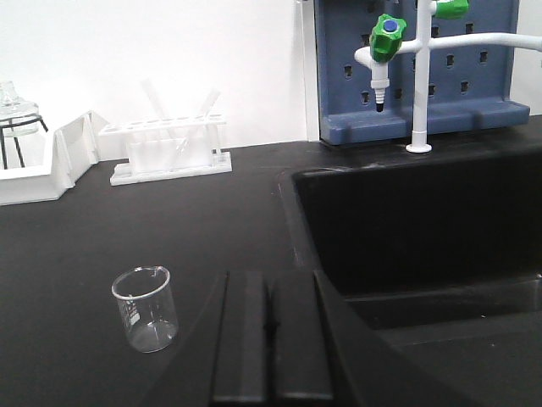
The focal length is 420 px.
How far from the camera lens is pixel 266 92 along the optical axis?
88.1 cm

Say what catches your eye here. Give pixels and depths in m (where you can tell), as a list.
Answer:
- beaker (146,309)
- green-handled tap (389,38): 0.520 m

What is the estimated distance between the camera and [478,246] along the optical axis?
2.585ft

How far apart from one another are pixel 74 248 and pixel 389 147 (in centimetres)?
57.2

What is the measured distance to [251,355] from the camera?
0.275 feet

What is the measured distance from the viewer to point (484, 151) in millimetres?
747

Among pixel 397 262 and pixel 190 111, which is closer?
pixel 397 262

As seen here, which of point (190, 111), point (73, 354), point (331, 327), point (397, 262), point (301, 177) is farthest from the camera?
point (190, 111)

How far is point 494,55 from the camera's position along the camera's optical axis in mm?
851

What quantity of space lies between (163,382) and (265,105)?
33.18 inches

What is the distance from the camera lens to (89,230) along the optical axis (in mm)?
596

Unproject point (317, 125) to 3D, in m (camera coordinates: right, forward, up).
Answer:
(0.099, 0.901, 0.135)

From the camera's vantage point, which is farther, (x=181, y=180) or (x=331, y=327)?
(x=181, y=180)

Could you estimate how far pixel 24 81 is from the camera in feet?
2.77

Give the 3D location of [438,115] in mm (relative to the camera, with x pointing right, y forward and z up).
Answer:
(324, 822, 142)

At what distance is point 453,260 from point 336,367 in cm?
79.6

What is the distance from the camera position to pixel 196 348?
0.09m

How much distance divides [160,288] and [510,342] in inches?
11.08
